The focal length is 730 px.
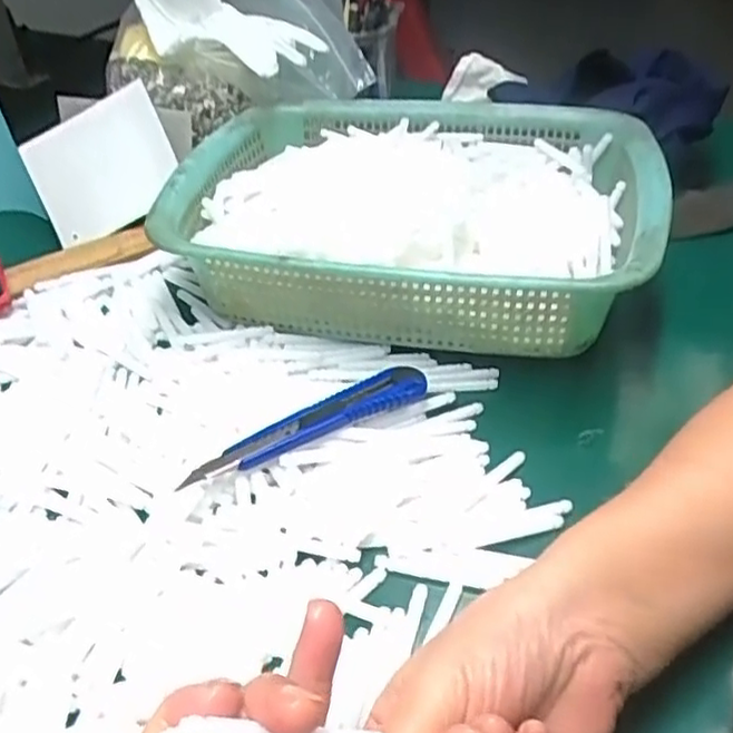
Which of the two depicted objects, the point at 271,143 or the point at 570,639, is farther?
the point at 271,143

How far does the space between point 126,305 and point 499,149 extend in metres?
0.283

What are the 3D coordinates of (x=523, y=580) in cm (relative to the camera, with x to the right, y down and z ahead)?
(5.6, 7.7, 26.2)

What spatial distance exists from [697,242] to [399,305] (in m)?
0.253

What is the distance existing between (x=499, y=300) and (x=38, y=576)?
26.5 centimetres

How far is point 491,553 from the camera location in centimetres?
34.0

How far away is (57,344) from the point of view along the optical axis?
0.455 meters

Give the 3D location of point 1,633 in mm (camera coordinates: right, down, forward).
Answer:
(-157, 115, 316)

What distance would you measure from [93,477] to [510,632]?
22.9 centimetres

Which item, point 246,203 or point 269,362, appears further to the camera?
point 246,203

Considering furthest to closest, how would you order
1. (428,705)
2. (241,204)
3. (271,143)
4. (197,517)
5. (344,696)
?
(271,143), (241,204), (197,517), (344,696), (428,705)

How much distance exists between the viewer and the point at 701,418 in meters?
0.334

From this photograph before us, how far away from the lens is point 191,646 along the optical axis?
0.310 metres

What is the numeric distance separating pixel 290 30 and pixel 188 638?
44.5cm

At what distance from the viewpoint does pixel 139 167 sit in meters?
0.524

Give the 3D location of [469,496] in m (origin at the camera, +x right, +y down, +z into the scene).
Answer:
(0.051, 0.065, 0.364)

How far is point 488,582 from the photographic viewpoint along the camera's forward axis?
0.332 metres

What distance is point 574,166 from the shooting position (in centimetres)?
49.9

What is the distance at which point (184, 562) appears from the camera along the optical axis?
337mm

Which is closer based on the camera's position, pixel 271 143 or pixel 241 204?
pixel 241 204

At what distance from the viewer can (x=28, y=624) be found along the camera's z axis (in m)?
0.319

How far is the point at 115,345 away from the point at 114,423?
0.073 m

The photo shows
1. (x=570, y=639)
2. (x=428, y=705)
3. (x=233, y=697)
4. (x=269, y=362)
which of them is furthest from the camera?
(x=269, y=362)
